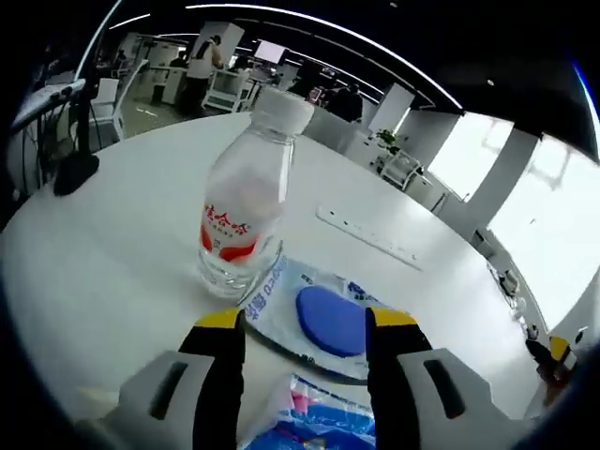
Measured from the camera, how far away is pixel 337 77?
2532 mm

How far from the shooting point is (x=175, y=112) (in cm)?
259.7

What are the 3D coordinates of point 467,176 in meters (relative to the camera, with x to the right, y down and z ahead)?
(2.825, -0.803, 2.539)

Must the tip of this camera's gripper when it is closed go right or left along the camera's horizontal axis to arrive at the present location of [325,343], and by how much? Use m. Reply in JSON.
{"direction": "right", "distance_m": 0.022}

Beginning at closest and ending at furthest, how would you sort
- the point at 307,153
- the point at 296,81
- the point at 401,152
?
1. the point at 307,153
2. the point at 296,81
3. the point at 401,152

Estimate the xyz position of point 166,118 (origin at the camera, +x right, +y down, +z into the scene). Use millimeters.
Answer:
(-2240, -1671, 2265)

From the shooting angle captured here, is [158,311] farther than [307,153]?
No

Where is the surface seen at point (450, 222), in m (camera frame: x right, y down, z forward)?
(1.047, 0.000, 1.157)

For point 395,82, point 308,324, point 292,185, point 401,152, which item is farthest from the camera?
point 395,82

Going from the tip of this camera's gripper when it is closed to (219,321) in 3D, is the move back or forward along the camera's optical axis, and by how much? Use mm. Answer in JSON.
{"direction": "back", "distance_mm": 39}

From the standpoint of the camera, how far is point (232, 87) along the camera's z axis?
1.940 m

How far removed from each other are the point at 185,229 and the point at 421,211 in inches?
36.70

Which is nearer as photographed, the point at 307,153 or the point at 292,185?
the point at 292,185

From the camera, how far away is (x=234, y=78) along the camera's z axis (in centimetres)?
185.8

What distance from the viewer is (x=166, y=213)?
20.9cm

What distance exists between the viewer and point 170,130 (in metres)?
0.367

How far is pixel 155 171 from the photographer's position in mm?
250

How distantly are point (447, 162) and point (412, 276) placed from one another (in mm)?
4130

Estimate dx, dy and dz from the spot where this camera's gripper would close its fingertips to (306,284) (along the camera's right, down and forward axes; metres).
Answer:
(0.003, 0.020, 0.094)

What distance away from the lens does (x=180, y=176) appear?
10.69 inches

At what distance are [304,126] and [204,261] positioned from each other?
12.2cm

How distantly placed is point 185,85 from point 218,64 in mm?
948

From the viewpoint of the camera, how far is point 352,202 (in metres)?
0.484

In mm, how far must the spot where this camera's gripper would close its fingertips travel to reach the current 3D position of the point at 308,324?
73

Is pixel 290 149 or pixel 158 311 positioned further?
pixel 158 311

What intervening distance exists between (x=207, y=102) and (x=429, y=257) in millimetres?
2752

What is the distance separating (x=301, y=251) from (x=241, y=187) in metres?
0.184
